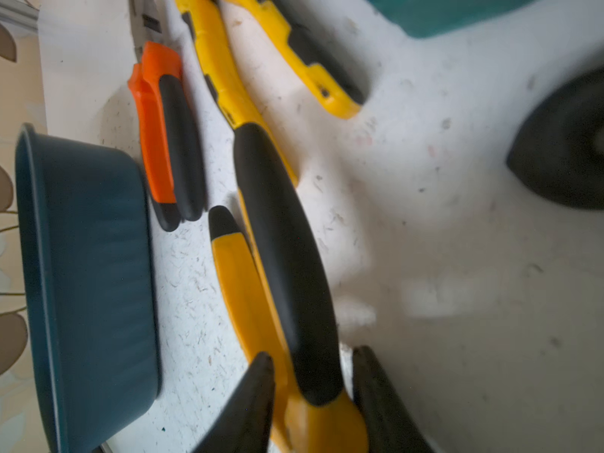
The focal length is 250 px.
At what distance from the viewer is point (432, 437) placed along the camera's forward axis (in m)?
0.084

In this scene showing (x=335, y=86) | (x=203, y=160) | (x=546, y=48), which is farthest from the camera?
(x=203, y=160)

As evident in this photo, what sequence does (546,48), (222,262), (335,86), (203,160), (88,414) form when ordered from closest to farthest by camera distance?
1. (546,48)
2. (335,86)
3. (222,262)
4. (203,160)
5. (88,414)

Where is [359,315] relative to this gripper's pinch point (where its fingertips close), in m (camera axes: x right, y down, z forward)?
(0.014, -0.018, 0.003)

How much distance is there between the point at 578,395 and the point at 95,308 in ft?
0.813

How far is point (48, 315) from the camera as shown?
16.5cm

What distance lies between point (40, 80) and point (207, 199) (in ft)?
2.392

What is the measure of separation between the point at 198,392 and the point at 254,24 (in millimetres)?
218

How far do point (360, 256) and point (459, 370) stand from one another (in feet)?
0.146

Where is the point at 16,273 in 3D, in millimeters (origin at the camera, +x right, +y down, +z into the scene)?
(-585, 89, 537)

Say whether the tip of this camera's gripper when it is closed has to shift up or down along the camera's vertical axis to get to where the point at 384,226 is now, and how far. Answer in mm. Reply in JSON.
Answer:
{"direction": "up", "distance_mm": 50}

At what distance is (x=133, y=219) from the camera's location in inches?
8.19

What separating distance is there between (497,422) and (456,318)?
29mm

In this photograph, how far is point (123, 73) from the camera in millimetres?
227

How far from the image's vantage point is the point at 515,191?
6.4cm

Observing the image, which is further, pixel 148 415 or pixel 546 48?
pixel 148 415

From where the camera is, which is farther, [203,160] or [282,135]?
[203,160]

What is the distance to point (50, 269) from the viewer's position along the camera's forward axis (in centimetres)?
16.6

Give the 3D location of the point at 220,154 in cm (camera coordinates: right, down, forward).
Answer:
(-4.7, -3.9, 14.7)

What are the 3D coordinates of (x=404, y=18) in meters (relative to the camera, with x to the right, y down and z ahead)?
(0.031, -0.059, 0.075)

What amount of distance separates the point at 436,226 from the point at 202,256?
0.141 m

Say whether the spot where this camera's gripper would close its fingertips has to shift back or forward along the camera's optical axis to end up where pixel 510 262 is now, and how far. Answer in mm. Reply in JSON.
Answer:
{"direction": "back", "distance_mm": 29}

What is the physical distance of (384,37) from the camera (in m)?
0.081

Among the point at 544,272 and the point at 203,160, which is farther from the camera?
the point at 203,160

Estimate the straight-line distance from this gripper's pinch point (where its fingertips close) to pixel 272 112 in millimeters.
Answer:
103

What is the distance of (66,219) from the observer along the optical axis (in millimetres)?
173

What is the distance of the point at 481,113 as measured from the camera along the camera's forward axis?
67 mm
